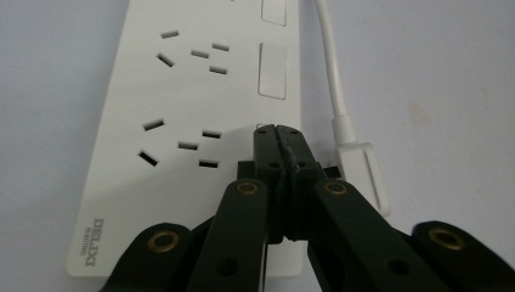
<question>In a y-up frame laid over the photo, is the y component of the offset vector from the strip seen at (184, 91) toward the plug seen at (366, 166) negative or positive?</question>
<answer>negative</answer>
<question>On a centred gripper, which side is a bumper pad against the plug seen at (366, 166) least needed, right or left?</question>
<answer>left</answer>
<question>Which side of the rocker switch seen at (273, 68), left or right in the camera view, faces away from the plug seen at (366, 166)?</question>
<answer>left</answer>
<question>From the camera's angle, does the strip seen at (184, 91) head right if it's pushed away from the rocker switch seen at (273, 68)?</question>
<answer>no</answer>
